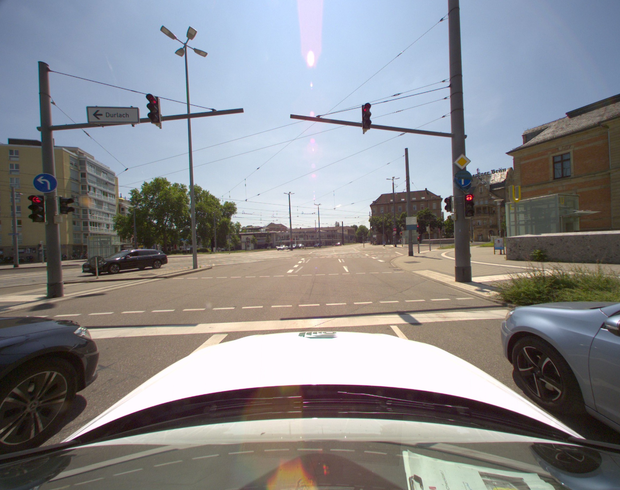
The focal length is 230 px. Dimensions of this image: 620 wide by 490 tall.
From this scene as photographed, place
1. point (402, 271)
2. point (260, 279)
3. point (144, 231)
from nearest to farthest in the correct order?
point (260, 279), point (402, 271), point (144, 231)

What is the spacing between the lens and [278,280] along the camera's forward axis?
10.2m

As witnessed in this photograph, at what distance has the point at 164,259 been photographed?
59.4ft

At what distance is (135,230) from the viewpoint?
54033 mm

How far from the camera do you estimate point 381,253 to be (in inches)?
1096

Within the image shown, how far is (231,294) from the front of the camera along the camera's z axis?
7.26m

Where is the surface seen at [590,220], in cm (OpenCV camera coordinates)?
(2601, -215, 2181)

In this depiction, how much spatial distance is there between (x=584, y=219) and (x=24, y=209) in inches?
3394

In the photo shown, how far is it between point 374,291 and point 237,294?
4317mm

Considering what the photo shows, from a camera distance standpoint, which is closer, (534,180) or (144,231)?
(534,180)

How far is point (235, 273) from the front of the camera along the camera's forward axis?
13.0 metres

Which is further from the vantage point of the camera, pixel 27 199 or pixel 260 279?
pixel 27 199

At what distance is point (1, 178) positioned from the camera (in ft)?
147

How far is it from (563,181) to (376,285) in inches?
1109

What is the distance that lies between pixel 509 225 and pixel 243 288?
22997 mm

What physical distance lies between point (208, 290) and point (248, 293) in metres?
1.77

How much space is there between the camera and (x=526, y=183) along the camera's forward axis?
84.9ft

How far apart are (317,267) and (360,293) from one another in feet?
27.3

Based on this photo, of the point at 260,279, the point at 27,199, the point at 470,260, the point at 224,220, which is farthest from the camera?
the point at 224,220

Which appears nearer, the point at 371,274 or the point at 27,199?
the point at 371,274

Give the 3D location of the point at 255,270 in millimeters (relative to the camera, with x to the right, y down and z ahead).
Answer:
(-3575, 1636, 14090)

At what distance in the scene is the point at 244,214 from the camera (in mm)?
27988

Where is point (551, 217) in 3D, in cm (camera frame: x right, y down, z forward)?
(1794, -193, 1757)
